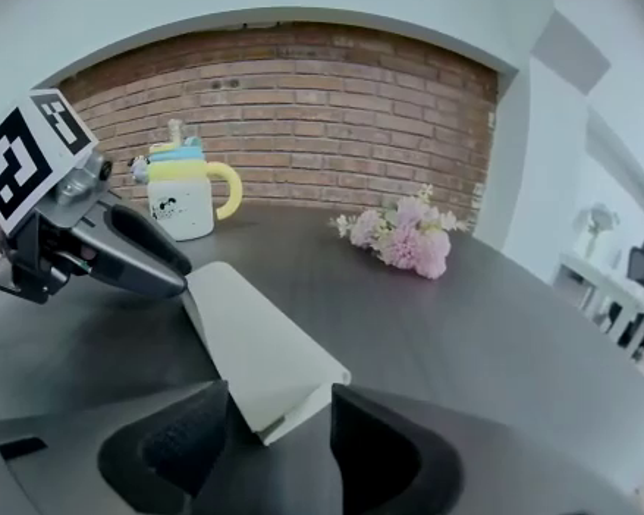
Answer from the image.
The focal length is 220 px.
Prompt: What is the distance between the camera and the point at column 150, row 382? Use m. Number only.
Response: 0.104

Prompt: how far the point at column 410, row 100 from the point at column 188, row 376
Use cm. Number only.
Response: 102.4

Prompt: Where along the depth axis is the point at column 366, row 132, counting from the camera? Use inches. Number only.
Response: 31.2

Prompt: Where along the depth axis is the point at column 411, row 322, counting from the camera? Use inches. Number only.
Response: 8.5

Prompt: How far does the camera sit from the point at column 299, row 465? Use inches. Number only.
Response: 3.3

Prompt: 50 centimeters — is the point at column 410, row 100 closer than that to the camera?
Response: no

